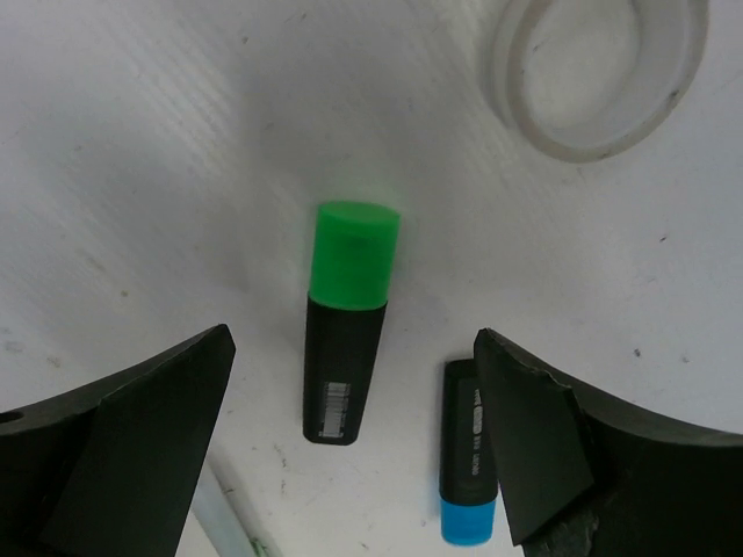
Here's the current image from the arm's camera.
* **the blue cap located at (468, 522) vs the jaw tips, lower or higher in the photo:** Lower
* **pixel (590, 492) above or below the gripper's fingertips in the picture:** Below
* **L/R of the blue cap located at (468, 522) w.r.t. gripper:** Right
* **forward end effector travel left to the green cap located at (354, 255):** 1.5 cm
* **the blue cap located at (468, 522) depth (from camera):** 21.4 cm
